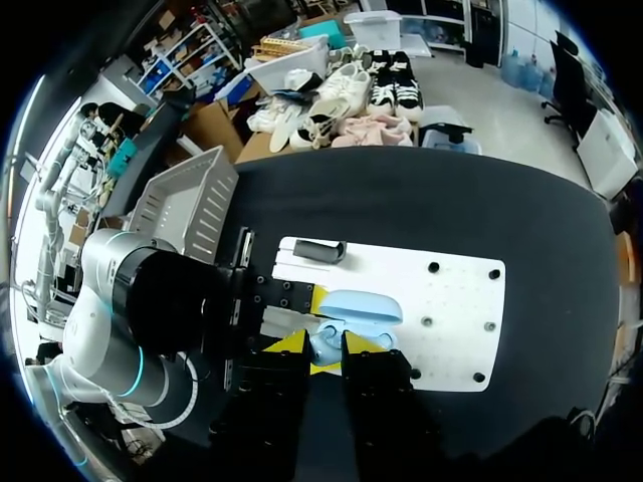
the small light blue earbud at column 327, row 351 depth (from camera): 10 cm
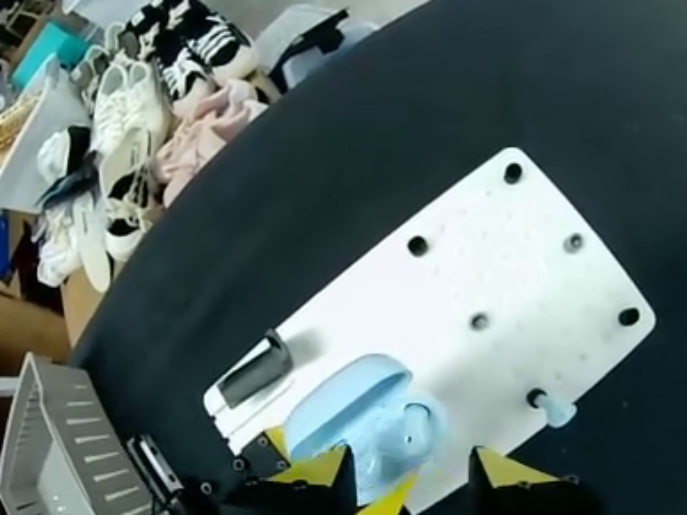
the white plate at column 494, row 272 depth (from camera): 22 cm
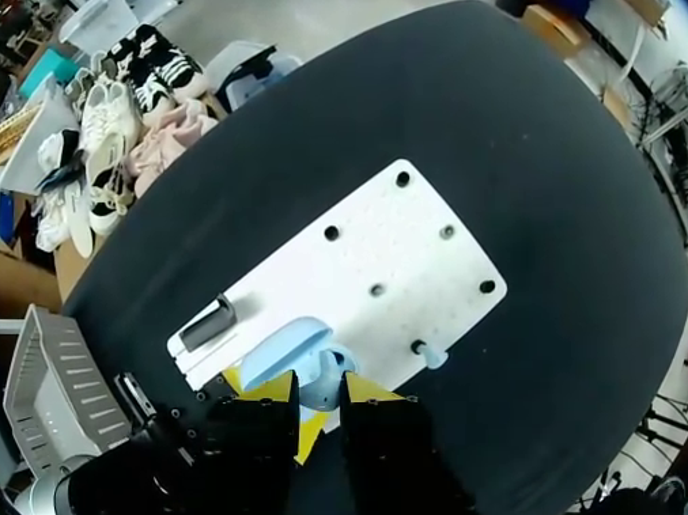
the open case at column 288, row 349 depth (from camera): 11 cm
